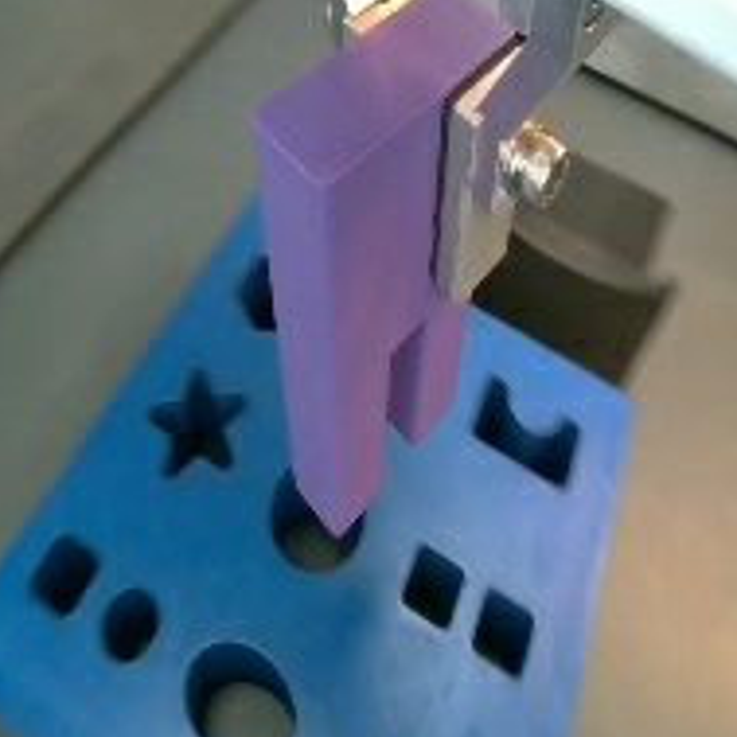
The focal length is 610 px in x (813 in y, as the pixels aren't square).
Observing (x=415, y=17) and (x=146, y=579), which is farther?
(x=146, y=579)

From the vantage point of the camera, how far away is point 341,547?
0.311m

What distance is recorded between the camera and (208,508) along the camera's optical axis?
0.884 feet

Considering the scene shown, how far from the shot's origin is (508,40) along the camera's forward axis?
126mm

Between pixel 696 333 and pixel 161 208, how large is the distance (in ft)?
1.186

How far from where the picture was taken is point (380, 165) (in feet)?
0.382

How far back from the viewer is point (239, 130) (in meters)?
0.449

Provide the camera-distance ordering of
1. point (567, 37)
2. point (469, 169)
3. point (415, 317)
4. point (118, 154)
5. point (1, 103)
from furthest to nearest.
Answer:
point (118, 154), point (1, 103), point (415, 317), point (469, 169), point (567, 37)

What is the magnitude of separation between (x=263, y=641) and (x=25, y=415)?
0.596 ft

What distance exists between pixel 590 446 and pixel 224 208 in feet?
0.857

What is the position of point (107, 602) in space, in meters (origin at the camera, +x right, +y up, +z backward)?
(-0.105, -0.071, -0.249)

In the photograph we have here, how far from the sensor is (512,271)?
36.1 cm

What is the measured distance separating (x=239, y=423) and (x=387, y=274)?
16.8 centimetres

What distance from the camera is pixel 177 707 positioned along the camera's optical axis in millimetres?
235

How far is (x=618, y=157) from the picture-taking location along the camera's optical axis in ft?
1.536

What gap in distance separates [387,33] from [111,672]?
8.12 inches

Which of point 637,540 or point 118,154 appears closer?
point 637,540

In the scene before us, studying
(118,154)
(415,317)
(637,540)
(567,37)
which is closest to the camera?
(567,37)

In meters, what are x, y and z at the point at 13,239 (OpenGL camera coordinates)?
(-0.224, 0.061, -0.387)

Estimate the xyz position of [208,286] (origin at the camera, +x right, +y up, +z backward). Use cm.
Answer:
(-8.4, 3.2, -32.2)

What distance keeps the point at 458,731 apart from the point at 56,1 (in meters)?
0.404

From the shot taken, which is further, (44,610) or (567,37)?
(44,610)

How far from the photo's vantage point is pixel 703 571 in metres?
0.325
